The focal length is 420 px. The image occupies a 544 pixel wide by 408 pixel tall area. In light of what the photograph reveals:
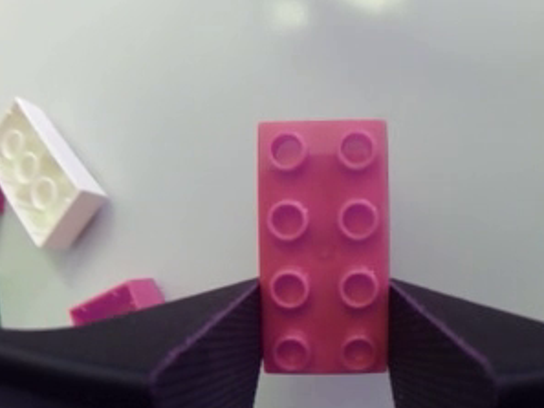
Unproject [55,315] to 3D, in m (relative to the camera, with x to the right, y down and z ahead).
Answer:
(-0.098, 0.051, 0.165)

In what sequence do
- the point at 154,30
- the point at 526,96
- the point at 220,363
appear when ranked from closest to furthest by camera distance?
the point at 220,363 < the point at 526,96 < the point at 154,30

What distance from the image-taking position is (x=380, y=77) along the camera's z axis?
0.149m

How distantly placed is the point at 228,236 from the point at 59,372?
0.370 feet

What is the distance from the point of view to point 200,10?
16.8 centimetres

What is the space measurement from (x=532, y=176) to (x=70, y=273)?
19.1 cm

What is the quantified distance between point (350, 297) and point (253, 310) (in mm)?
24

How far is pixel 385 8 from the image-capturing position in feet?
0.498

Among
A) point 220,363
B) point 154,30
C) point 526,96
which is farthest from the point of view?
point 154,30

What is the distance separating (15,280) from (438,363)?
0.618ft

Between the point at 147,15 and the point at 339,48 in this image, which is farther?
the point at 147,15

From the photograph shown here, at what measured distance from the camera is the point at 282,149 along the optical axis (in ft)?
0.341

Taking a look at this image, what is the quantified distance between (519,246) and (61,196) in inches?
6.75

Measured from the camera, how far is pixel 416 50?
0.483ft

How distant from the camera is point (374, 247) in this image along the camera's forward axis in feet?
0.332

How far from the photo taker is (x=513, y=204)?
0.133 metres

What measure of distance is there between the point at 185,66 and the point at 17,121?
8.1 centimetres

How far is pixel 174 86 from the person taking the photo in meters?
0.165

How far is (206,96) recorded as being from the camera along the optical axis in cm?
16.2

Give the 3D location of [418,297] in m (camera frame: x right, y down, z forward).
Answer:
(0.031, 0.020, 0.084)

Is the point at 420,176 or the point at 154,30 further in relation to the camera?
the point at 154,30

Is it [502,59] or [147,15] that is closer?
[502,59]

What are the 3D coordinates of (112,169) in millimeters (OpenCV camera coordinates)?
(-68, -14, 166)
